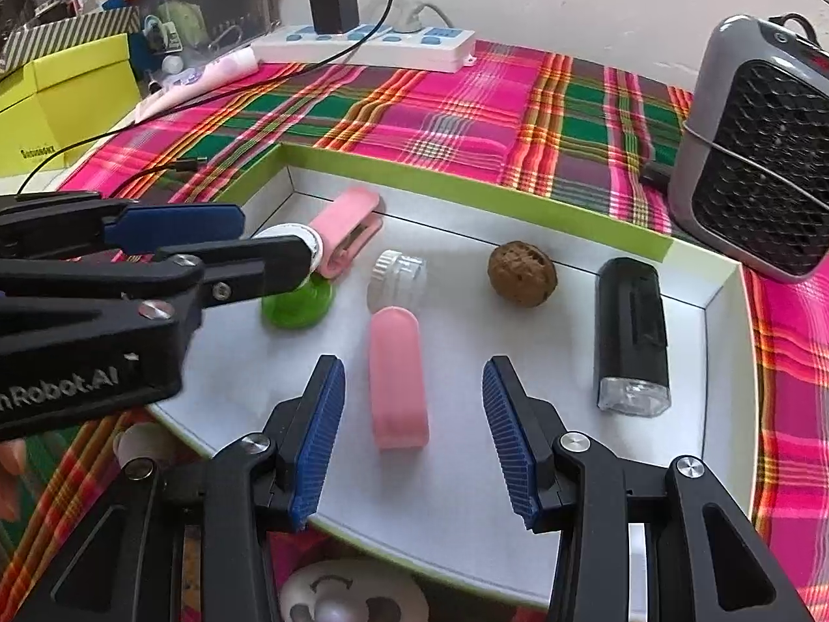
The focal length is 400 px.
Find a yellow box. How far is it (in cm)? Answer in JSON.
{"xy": [96, 77], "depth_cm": 30.6}
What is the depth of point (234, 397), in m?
0.144
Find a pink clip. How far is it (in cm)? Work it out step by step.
Pixel: (346, 226)
Edges: (324, 209), (362, 247)
Apparent span = sqrt((362 - 324)^2 + (247 - 209)^2) = 54 px
Physical span: about 2.5 cm
Distance = focal length * physical span / apparent span = 400 * 2.5 / 54 = 18.5 cm
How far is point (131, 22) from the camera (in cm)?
34.6
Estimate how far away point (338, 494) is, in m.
0.120
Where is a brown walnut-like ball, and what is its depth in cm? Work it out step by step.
Pixel: (523, 273)
Edges: (492, 253), (551, 293)
Apparent span = sqrt((551 - 492)^2 + (293 - 253)^2) = 71 px
Physical span: about 2.9 cm
Distance = focal length * physical span / apparent span = 400 * 2.9 / 71 = 16.3 cm
